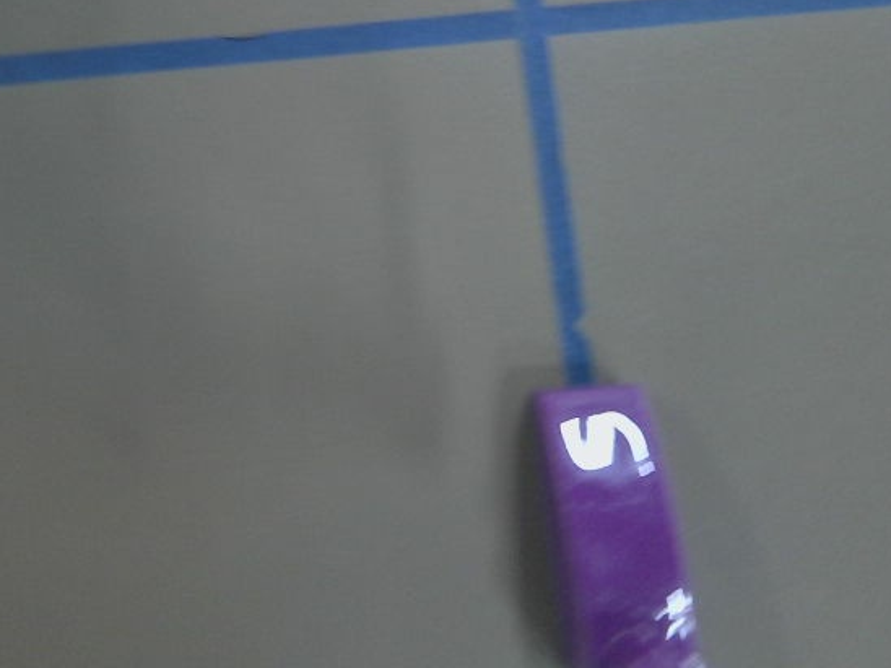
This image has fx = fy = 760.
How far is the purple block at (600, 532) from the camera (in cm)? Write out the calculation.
Real size ≈ 3.4 cm
Edges: (559, 538), (675, 522)
Size in the image = √((675 - 559)² + (538 - 522)²) = 117 px
Distance from the camera = focal length × real size / size in the image = 760 × 3.4 / 117 = 22.1 cm
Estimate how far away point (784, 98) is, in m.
0.248
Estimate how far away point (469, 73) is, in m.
0.246
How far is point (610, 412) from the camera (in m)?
0.228
